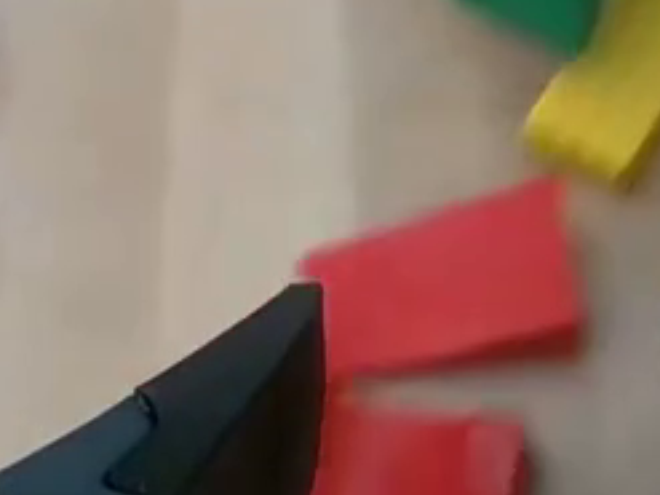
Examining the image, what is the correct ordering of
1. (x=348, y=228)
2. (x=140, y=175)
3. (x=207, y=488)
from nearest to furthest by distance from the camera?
(x=207, y=488) < (x=348, y=228) < (x=140, y=175)

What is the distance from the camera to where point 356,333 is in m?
0.178

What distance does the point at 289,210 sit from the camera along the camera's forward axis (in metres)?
0.202

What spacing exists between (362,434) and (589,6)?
9.3 cm

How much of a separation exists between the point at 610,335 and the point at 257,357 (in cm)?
10.7

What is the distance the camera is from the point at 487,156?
192 millimetres

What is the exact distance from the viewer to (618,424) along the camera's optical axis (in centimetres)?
16.5

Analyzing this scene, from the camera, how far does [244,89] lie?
217 millimetres

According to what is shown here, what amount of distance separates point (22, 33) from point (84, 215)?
63mm

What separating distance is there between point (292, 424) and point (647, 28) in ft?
0.433

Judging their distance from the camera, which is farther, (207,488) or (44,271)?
(44,271)

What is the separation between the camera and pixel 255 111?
21.4 cm

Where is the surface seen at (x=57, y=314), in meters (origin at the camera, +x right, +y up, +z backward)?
(-0.062, -0.015, -0.210)

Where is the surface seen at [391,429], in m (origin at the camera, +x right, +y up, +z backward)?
(0.012, -0.034, -0.166)

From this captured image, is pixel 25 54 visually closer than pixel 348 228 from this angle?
No

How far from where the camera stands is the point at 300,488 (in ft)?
0.313

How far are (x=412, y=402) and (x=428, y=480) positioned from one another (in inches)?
0.84

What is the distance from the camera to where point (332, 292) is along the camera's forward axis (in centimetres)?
18.5

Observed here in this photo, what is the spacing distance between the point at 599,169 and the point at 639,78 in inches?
0.83

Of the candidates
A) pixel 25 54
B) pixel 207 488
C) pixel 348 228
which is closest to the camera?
pixel 207 488

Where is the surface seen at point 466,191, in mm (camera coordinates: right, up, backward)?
(31, 13, -191)

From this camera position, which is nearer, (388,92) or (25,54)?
(388,92)

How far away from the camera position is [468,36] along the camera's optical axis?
20.5cm
